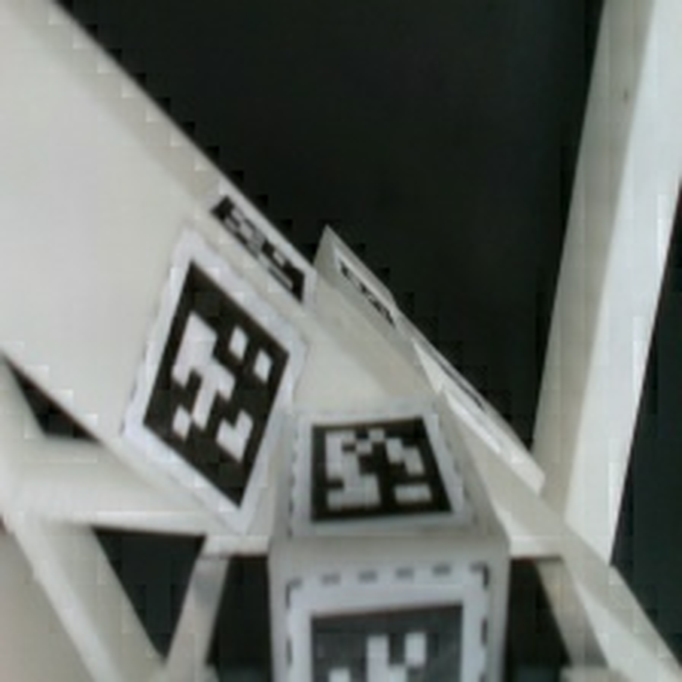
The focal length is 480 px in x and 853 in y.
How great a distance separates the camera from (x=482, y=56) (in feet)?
0.59

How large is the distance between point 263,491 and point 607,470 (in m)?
0.13

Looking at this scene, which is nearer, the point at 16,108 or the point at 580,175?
the point at 16,108

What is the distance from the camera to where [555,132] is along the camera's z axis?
18.7cm

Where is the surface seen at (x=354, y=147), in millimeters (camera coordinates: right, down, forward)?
(3, -40, 183)

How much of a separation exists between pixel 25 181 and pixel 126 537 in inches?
4.83

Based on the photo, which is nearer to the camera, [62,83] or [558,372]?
[62,83]

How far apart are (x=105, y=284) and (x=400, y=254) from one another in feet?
0.38

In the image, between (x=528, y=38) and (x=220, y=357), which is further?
(x=528, y=38)

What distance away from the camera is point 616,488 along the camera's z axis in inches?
6.91

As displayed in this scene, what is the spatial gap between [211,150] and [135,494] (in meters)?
0.09

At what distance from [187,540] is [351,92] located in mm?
123

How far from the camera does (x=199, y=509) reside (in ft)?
0.35

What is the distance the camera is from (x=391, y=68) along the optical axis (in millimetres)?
180

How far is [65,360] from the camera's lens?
4.02 inches

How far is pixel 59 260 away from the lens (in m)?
0.10

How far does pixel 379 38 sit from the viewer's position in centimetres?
17.8

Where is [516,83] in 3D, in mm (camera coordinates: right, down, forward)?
(65, -54, 183)

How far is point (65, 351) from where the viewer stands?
102 millimetres

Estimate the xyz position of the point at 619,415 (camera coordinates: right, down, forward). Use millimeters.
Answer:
(97, 16, 172)

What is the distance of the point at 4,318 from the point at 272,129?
0.327ft
